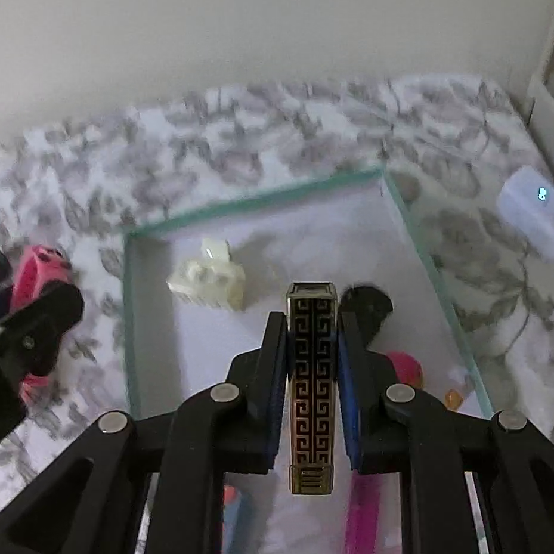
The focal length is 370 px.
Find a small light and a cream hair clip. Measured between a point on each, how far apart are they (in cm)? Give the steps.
Small light: at (534, 211), depth ~ 28.4 cm
Cream hair clip: at (211, 277), depth ~ 26.9 cm
Difference in the image plane ~ 28.0 cm
Depth difference = 28.4 - 26.9 = 1.5 cm
Distance = sqrt(difference in the image plane**2 + depth difference**2) = sqrt(28.0**2 + 1.5**2) = 28.0 cm
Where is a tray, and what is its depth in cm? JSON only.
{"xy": [253, 200], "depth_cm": 31.0}
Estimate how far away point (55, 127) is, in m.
0.45
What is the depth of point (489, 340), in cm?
25.4
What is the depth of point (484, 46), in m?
0.41
